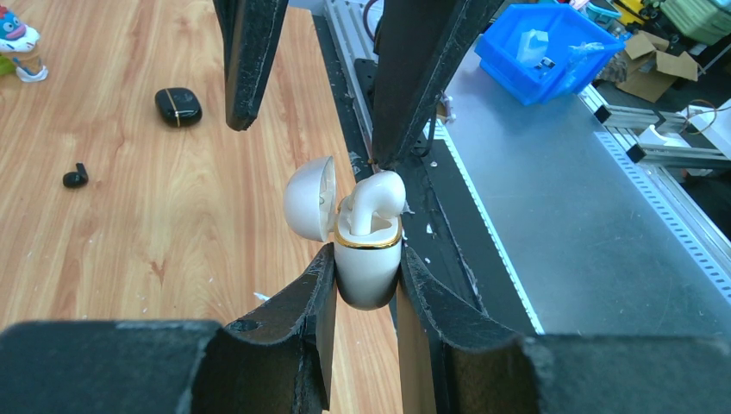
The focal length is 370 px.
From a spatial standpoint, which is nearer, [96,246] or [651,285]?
[96,246]

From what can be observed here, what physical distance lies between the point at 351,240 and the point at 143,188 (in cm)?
33.3

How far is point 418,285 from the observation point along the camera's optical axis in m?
0.105

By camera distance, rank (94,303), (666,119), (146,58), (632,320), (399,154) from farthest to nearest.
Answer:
(666,119), (146,58), (632,320), (94,303), (399,154)

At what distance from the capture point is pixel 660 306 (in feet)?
1.549

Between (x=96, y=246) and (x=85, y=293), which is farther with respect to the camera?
(x=96, y=246)

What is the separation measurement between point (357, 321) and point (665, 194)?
0.617 metres

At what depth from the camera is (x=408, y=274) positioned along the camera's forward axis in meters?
0.114

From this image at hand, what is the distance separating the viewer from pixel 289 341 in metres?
0.063

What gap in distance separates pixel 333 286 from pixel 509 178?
0.482 meters

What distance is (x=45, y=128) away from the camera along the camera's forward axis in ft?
1.219

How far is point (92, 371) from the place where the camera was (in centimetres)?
3.1

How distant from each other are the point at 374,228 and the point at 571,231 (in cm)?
47.9

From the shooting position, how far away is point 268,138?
0.452 m

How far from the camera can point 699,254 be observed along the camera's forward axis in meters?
0.565

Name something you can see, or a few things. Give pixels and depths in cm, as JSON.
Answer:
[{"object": "shut black case", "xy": [178, 105], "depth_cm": 41.3}, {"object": "black earbud", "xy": [74, 177], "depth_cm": 34.0}, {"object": "white charging case", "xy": [367, 272], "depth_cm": 11.5}, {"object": "white earbud", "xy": [378, 197], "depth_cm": 11.7}]

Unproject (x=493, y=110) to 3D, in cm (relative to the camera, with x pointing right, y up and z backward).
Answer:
(20.9, 17.1, -64.1)

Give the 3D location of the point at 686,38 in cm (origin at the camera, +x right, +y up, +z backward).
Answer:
(263.1, 143.9, -308.8)
